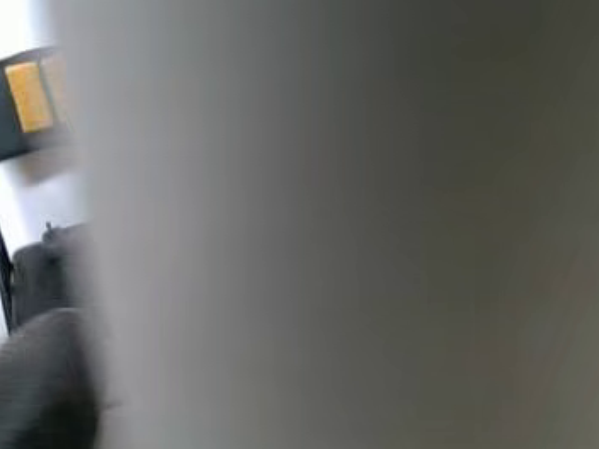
camera-to-surface at (12, 264) distance (inches) ... 38.9
true distance the surface at (536, 284) to the surface at (206, 123) (inches) ... 1.0
depth at the surface at (468, 181) (inches) ... 2.0
depth reading for the surface at (206, 123) (inches) ... 2.0
